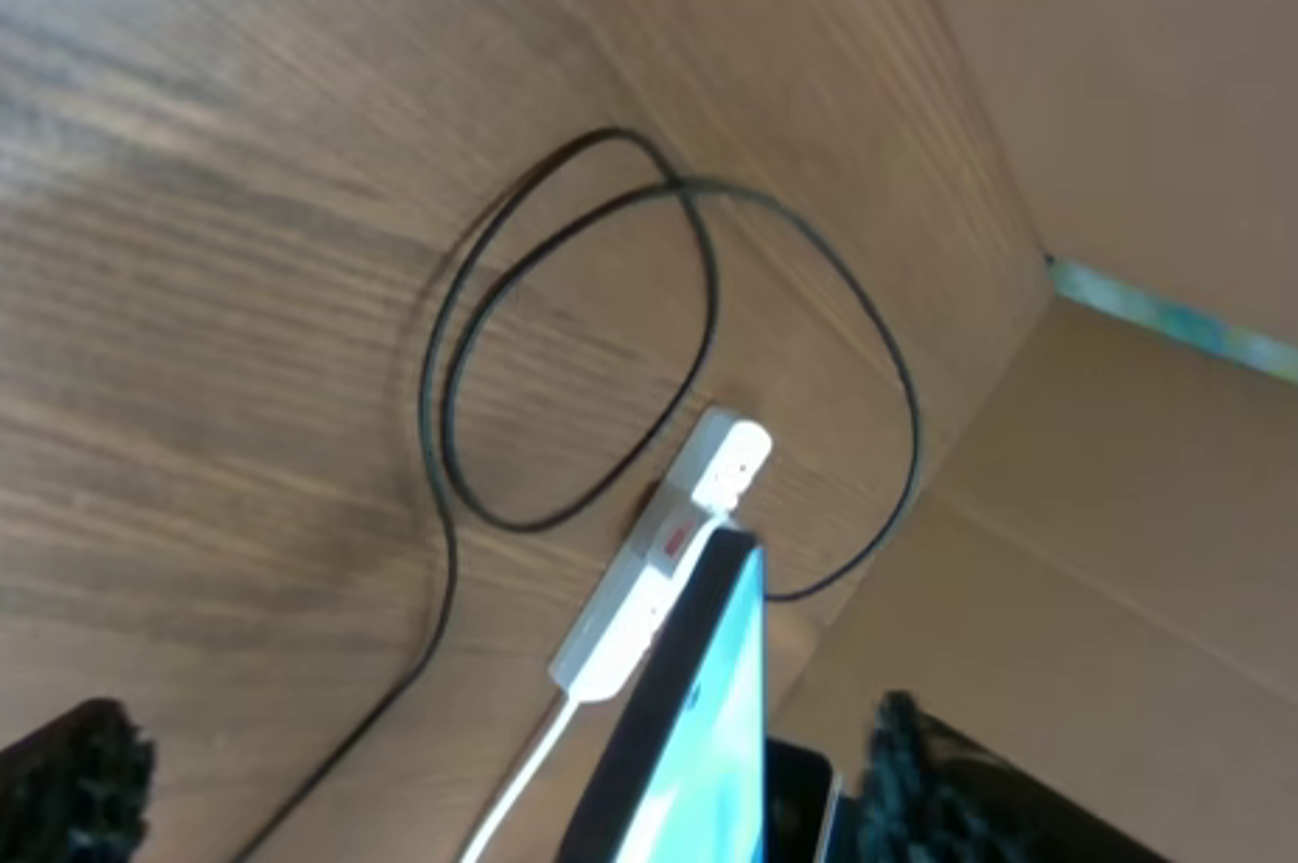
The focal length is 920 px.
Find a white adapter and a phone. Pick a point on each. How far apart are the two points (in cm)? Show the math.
White adapter: at (724, 452), depth ~ 55.1 cm
Phone: at (800, 771), depth ~ 28.3 cm
Difference in the image plane ~ 9.9 cm
Depth difference = 55.1 - 28.3 = 26.8 cm
Straight-line distance = sqrt(difference in the image plane**2 + depth difference**2) = sqrt(9.9**2 + 26.8**2) = 28.6 cm
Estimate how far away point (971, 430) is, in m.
0.848
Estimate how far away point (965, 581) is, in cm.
81.7
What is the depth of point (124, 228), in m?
0.296
